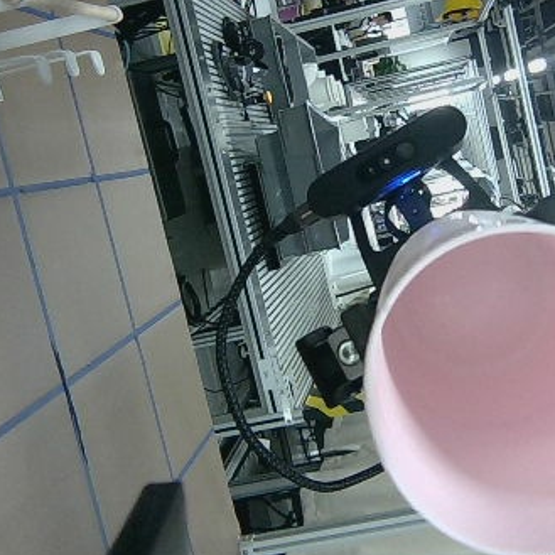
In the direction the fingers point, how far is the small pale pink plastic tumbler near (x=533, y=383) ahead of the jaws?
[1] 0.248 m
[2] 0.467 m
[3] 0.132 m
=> 3
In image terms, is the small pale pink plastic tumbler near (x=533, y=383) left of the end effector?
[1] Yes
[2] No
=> 2
